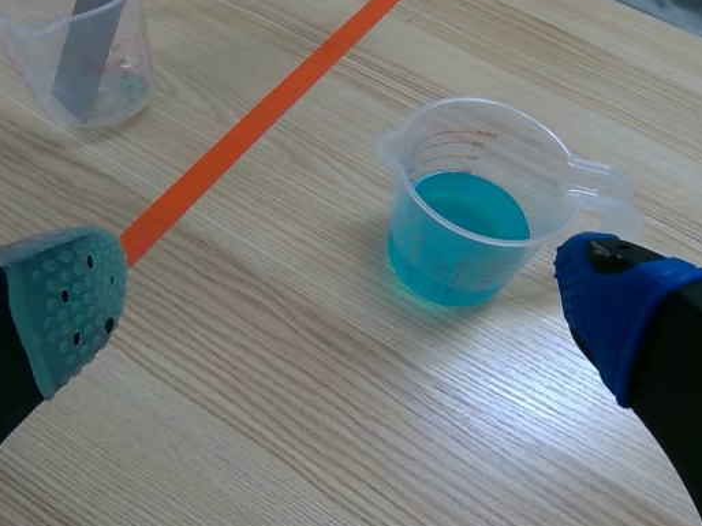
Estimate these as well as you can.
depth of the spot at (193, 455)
Looks like 27.4 cm.
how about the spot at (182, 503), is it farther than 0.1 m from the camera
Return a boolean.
True
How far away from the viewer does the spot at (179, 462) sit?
It's 27.2 cm away.
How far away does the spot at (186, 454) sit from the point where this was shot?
Depth: 27.4 cm.
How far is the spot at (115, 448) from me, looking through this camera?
I'd estimate 27.4 cm.
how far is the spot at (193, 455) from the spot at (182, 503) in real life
approx 2.2 cm
